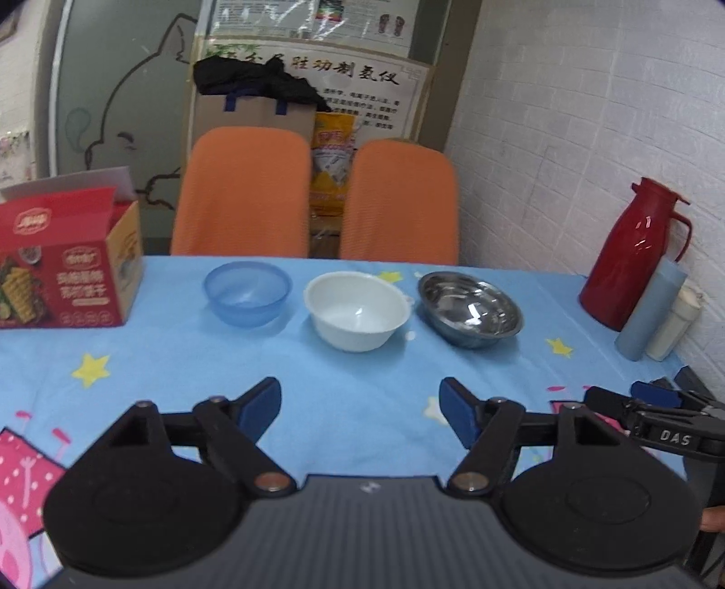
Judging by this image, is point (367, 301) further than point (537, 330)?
No

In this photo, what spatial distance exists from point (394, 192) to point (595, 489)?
0.965m

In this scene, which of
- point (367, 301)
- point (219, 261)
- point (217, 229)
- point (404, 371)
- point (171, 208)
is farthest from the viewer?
point (171, 208)

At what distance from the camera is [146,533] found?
0.037m

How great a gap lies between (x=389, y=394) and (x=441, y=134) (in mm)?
1320

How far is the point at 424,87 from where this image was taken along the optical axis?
1.178 metres

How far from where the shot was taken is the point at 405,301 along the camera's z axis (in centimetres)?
37.9

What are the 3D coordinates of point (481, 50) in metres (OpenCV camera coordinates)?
(0.430, -1.005, 1.023)

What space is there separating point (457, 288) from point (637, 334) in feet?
1.108

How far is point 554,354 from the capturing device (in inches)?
17.13

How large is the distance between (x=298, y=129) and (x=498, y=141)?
0.682m

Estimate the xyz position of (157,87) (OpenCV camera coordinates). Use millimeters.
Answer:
(-856, -845, 922)

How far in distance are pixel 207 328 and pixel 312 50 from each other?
118.3 centimetres

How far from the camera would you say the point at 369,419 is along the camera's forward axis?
294mm

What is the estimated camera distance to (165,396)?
0.842 ft

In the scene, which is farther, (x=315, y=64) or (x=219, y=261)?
(x=315, y=64)

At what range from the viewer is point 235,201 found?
80.6 cm

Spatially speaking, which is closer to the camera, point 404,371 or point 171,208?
point 404,371

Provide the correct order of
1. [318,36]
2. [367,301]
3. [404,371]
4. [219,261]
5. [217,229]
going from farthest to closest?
[318,36] → [217,229] → [219,261] → [367,301] → [404,371]

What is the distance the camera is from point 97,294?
0.275m

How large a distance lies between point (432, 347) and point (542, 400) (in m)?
0.150

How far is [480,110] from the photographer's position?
109.0 centimetres

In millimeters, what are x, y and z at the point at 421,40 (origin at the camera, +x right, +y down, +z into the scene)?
(189, -1047, 1045)
